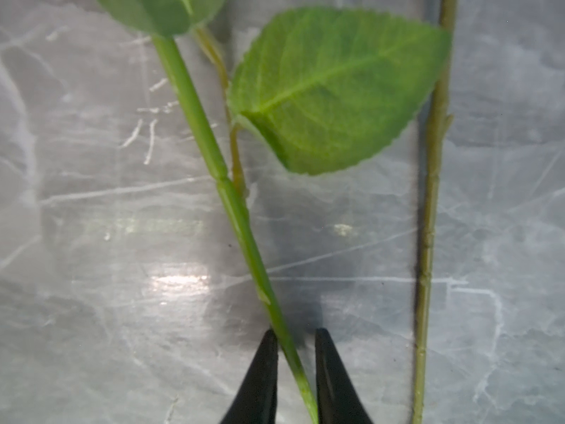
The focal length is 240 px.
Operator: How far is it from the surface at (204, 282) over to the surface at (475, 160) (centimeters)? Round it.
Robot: 11
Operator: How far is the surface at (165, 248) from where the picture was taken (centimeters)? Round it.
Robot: 9
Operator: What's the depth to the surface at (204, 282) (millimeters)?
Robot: 90
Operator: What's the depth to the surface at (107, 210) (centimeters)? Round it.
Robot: 8
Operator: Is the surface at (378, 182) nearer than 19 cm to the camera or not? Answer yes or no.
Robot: Yes
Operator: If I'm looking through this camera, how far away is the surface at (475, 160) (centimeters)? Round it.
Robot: 8
